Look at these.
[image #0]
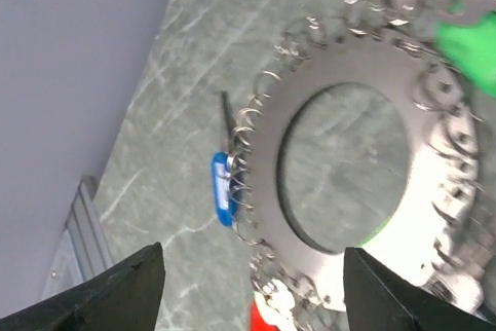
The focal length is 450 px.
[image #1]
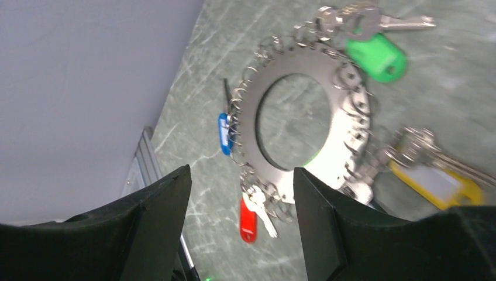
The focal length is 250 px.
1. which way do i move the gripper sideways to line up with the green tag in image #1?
Right
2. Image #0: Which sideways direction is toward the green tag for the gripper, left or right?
Right
